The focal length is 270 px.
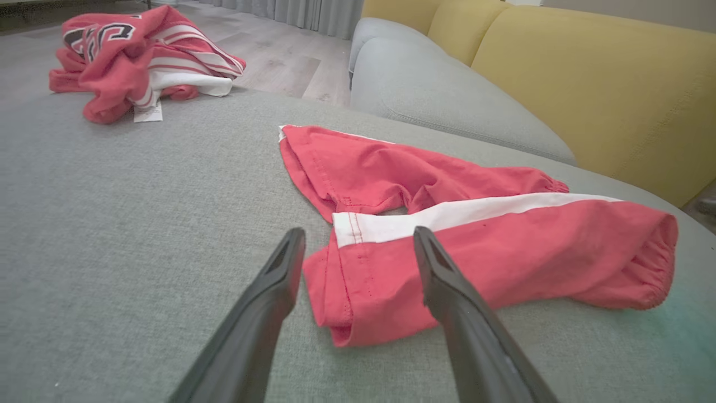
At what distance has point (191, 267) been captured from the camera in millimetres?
163

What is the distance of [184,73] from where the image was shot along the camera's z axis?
1.052ft

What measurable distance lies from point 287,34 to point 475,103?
2.656 m

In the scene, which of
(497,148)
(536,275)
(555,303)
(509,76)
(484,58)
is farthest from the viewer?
(484,58)

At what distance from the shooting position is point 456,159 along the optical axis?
0.947 feet

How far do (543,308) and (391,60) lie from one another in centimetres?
95.0

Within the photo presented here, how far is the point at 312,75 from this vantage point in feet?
5.882

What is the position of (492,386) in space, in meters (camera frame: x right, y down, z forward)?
(0.027, 0.034, 0.053)

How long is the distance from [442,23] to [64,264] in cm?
262.9

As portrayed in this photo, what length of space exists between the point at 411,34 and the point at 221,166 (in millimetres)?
2008

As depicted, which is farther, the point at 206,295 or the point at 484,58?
the point at 484,58

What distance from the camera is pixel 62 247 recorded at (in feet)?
0.503

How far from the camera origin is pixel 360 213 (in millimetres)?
216

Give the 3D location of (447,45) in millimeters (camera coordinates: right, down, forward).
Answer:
(621, -1187, 1892)

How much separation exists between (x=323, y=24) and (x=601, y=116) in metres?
3.357

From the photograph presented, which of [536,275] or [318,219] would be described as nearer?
[536,275]

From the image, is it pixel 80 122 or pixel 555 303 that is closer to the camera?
pixel 555 303

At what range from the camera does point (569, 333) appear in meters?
0.191

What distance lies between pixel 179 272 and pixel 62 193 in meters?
0.112

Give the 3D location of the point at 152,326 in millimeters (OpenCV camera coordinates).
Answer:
(-107, 59, 138)

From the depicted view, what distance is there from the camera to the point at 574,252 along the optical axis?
18.5 cm

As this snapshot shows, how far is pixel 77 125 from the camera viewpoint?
241 millimetres

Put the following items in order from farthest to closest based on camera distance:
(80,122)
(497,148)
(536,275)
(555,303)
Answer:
(497,148) → (80,122) → (555,303) → (536,275)
